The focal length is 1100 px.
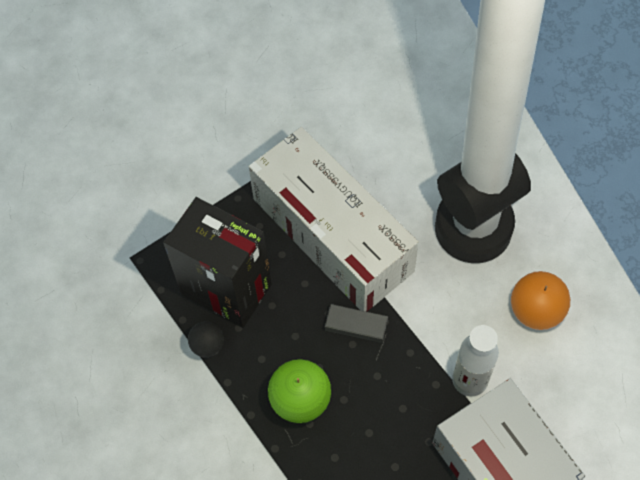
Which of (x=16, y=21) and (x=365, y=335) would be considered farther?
(x=16, y=21)

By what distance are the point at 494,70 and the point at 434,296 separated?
38.4 cm

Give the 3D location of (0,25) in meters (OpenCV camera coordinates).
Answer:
(-0.450, -0.302, 1.542)

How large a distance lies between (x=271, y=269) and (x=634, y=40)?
146.1cm

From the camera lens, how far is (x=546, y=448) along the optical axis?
3.898 feet

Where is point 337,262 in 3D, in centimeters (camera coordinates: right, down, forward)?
(2.1, 2.6, 128.9)

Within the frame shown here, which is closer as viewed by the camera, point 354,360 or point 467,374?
point 467,374

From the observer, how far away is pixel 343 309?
4.352 ft

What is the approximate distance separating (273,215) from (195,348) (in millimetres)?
204

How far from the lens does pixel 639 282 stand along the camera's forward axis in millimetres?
2243

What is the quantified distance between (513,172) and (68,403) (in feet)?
1.931

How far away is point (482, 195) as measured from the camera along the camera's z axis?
124.2cm

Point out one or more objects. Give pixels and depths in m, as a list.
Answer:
- bottle (476, 361): 1.195 m

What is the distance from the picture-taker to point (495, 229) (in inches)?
53.12

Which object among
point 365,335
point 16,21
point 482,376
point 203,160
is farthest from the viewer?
point 16,21

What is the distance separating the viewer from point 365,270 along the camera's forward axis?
126.8 centimetres

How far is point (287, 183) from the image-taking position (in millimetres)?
1319

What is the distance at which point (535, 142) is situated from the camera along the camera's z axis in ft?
4.731
